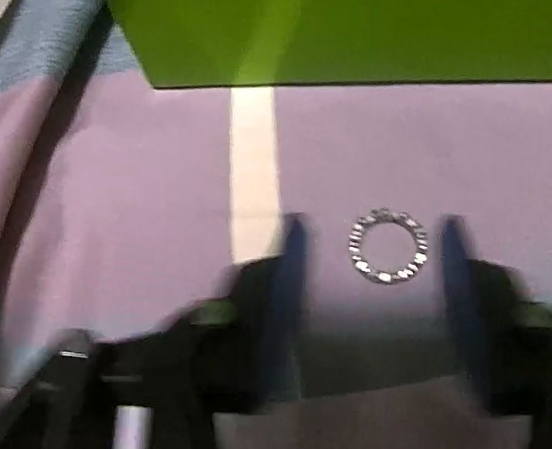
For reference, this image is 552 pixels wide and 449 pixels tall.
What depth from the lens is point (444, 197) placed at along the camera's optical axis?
12.9 cm

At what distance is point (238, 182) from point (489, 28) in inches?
3.56

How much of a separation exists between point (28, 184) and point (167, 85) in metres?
0.064

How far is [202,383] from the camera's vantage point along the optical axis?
0.070m

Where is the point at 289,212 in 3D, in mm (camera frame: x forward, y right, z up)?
(136, 4, 3)

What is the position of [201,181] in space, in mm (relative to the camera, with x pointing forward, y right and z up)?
(145, -24, 13)

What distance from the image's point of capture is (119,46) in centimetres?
17.5

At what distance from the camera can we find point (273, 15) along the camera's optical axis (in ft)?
0.408

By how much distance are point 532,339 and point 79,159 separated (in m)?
0.147

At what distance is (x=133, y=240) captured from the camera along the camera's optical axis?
140mm

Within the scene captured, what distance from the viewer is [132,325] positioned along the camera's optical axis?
0.129 metres

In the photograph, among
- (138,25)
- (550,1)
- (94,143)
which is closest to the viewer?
(550,1)

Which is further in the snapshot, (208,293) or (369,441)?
(208,293)

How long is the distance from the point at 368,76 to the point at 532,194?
6.6 centimetres

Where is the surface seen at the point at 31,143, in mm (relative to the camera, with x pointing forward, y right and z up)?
(142, -85, 22)

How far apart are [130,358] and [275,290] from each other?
0.033 meters

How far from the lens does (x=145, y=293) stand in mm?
132

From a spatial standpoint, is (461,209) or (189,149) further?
(189,149)

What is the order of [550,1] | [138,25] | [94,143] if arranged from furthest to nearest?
1. [94,143]
2. [138,25]
3. [550,1]

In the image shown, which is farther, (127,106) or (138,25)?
(127,106)

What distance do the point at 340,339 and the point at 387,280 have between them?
0.021m

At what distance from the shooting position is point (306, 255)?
0.127m

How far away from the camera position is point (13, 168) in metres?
0.135
